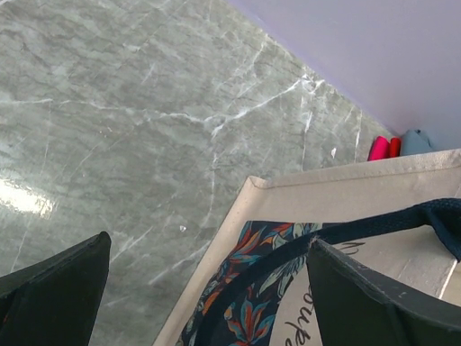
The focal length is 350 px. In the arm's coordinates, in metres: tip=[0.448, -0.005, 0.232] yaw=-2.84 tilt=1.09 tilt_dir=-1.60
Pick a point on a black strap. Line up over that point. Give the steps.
Black strap: at (457, 219)
Going straight down, the gripper lands at: (97, 243)
Offset right in the image ≈ 0.119 m
Offset up in the image ≈ 0.014 m
Image right, in the arm's axes = (cos(yaw), sin(yaw)) = (cos(-2.84), sin(-2.84)) = (-0.955, -0.297)
Image up, in the arm's axes = (-sin(yaw), cos(yaw)) = (0.297, -0.955)
Move = offset right · image right + offset up · image up = 0.119 · (-0.955, -0.297) + 0.014 · (0.297, -0.955) = (-0.109, -0.049) m
New position = tip + move = (0.448, -0.005) + (-0.109, -0.049) = (0.339, -0.054) m
Length of the move = √((-0.109)² + (-0.049)²) = 0.120 m
Lined up before moving (within 0.02 m)? 0.120 ≥ 0.02, so no
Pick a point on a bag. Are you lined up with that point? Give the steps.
Bag: at (345, 194)
Going straight down, the gripper lands at: (97, 243)
Offset right in the image ≈ 0.158 m
Offset up in the image ≈ 0.042 m
Image right, in the arm's axes = (cos(yaw), sin(yaw)) = (cos(-2.84), sin(-2.84)) = (-0.955, -0.297)
Image up, in the arm's axes = (-sin(yaw), cos(yaw)) = (0.297, -0.955)
Move = offset right · image right + offset up · image up = 0.158 · (-0.955, -0.297) + 0.042 · (0.297, -0.955) = (-0.138, -0.087) m
New position = tip + move = (0.448, -0.005) + (-0.138, -0.087) = (0.310, -0.092) m
Length of the move = √((-0.138)² + (-0.087)²) = 0.163 m
Lined up (within 0.02 m)? 0.163 ≥ 0.02, so no
